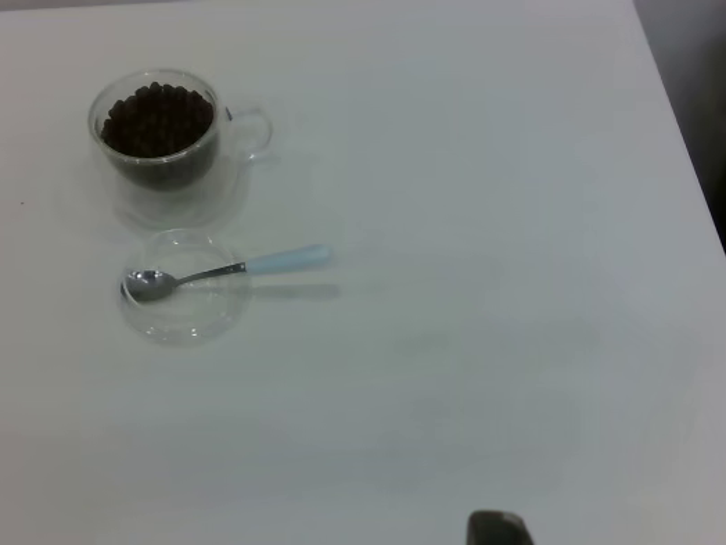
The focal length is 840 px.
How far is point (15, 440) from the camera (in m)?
0.517
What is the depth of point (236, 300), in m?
0.567
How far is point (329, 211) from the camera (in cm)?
60.6
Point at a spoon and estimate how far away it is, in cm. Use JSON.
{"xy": [146, 284], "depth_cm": 56.8}
